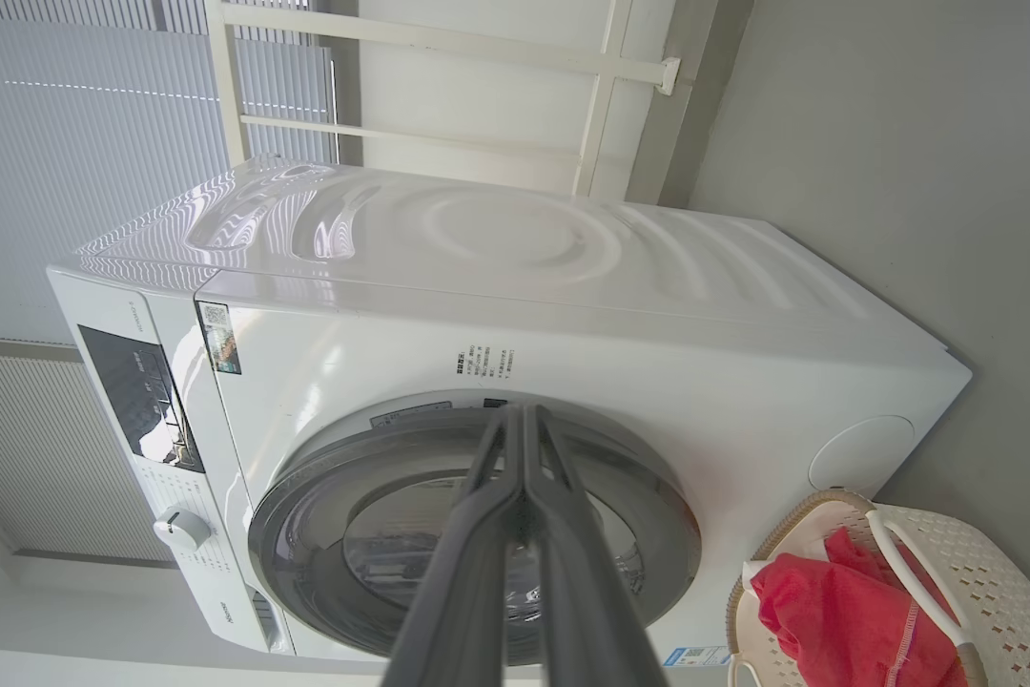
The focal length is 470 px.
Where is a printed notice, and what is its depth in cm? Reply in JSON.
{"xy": [484, 361], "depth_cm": 42.0}
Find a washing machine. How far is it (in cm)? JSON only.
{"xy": [319, 313], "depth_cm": 39.5}
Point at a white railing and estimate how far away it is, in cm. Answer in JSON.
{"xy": [607, 65], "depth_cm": 111.6}
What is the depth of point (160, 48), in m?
1.180
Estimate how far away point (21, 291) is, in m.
1.508
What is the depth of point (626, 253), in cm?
59.7
